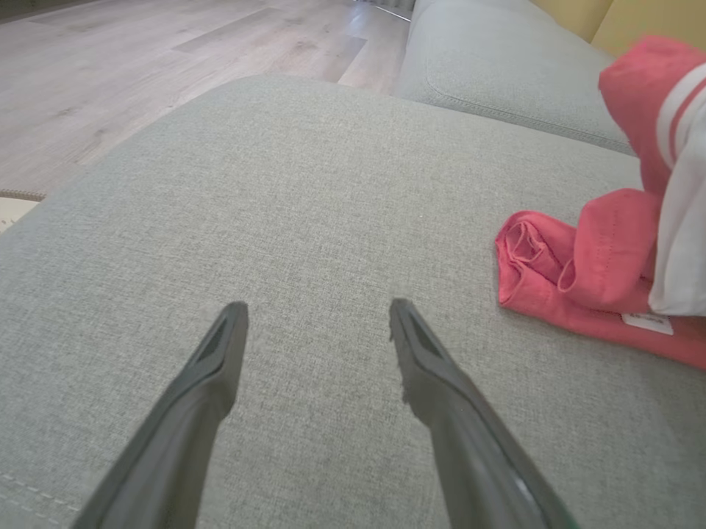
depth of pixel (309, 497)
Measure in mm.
131 mm
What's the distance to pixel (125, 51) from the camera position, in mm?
1379 mm
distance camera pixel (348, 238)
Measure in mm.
217 mm
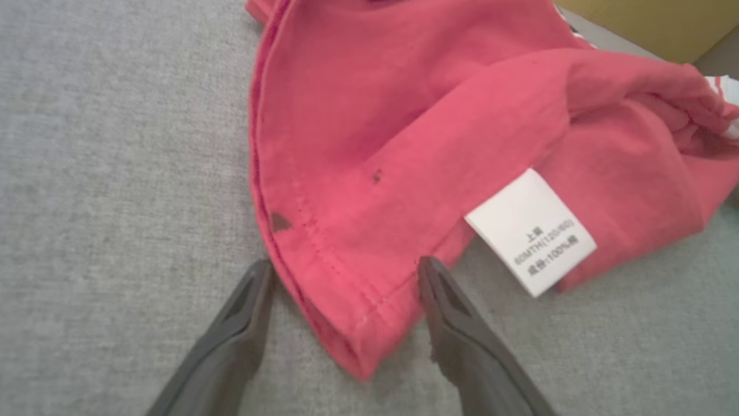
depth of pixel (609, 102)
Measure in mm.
134 mm
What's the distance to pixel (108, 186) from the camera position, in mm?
92 mm
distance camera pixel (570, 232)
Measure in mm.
110 mm
